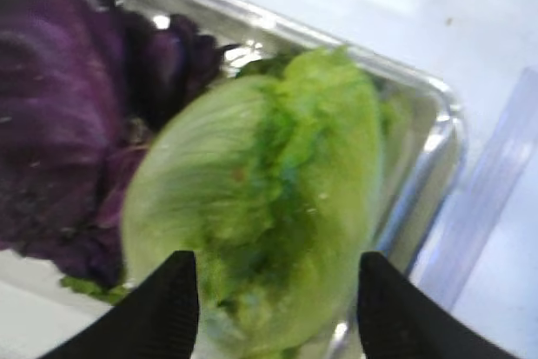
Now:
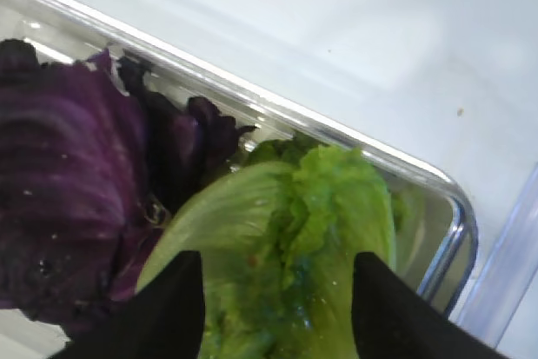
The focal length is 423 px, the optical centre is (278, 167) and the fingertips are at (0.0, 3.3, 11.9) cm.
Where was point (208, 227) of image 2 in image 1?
[192, 143]
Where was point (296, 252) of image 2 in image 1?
[283, 165]
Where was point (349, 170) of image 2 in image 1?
[335, 74]
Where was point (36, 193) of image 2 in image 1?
[14, 119]
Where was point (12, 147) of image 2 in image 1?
out of view
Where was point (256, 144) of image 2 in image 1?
[239, 69]
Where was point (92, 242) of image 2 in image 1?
[75, 167]
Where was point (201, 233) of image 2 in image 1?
[185, 150]
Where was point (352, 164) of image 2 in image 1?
[338, 65]
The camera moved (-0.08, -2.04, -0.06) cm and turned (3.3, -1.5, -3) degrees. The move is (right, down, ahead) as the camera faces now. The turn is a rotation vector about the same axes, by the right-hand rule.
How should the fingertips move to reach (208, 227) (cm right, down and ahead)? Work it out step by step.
In image 1: (192, 143)
Lens distortion: small
With the camera's turn undone = (192, 143) rotated by (-3.3, 1.5, 3) degrees = (204, 163)
Shift in y = 163 - 227 = -64 px
Pixels from centre = 163 - 167 = -4 px
Depth = (focal length * move down - pixels from centre * move ahead) / shift = (423 * (-2.04) - (-4) * (-0.06)) / (-64) = (-862.92 - 0.24) / (-64) = -863.16 / (-64) = 13.5 cm
Right of the camera = (x - centre x) * depth / focal length = (208 - 278) * 13.5 / 423 = -2.2 cm
Down from the camera = (y - centre y) * depth / focal length = (227 - 167) * 13.5 / 423 = 1.9 cm
From the fingertips = (right, down, depth) - fingertips = (-2.2, 1.9, 13.5) - (0.0, 3.3, 11.9) = (-2.2, -1.4, 1.6) cm
Would the fingertips close on that exact spot? no
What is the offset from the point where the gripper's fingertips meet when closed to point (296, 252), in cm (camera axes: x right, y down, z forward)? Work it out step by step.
In image 1: (283, 165)
Lens distortion: small
With the camera's turn undone = (283, 165) rotated by (-3.3, 1.5, 3) degrees = (294, 190)
Shift in y = 190 - 252 = -62 px
Pixels from centre = 190 - 167 = 23 px
Depth = (focal length * move down - pixels from centre * move ahead) / shift = (423 * (-2.04) - 23 * (-0.06)) / (-62) = (-862.92 - (-1.38)) / (-62) = -861.54 / (-62) = 13.9 cm
Right of the camera = (x - centre x) * depth / focal length = (296 - 278) * 13.9 / 423 = 0.6 cm
Down from the camera = (y - centre y) * depth / focal length = (252 - 167) * 13.9 / 423 = 2.8 cm
From the fingertips = (right, down, depth) - fingertips = (0.6, 2.8, 13.9) - (0.0, 3.3, 11.9) = (0.6, -0.5, 2.0) cm
Would the fingertips close on that exact spot? no
